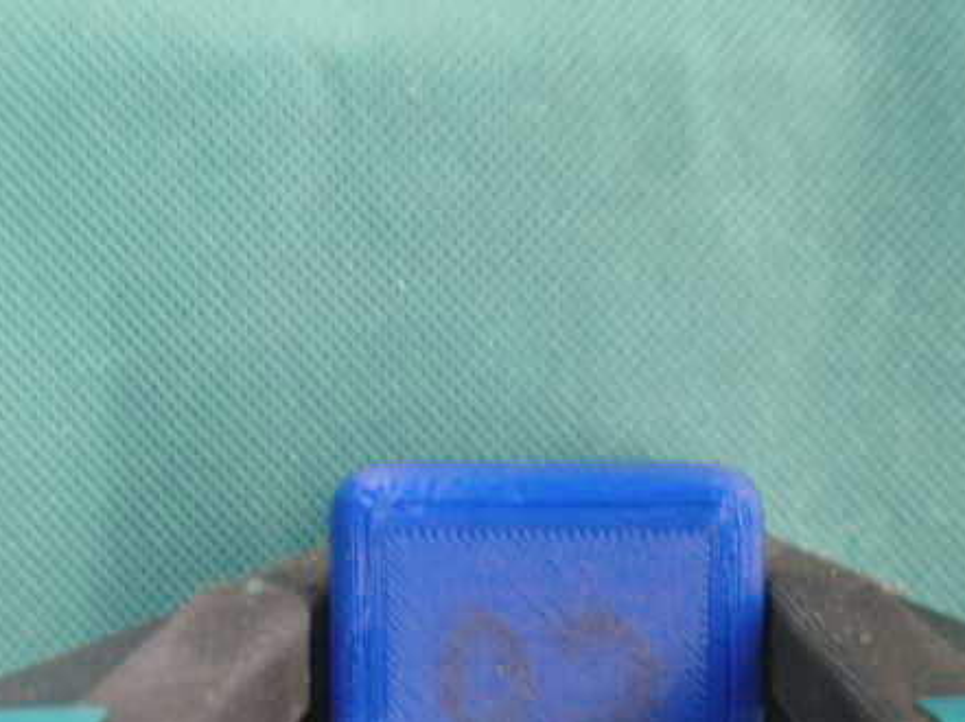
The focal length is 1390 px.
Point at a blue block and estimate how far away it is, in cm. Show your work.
Pixel: (545, 668)
Opposite edges: (331, 669), (762, 669)
Apparent span = 762 - 331 = 431 px
Actual span ≈ 4.0 cm
Distance = focal length × actual span / apparent span = 1390 × 4.0 / 431 = 12.9 cm
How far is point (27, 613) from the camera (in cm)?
17.2
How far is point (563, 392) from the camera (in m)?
0.171
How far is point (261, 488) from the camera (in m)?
0.174
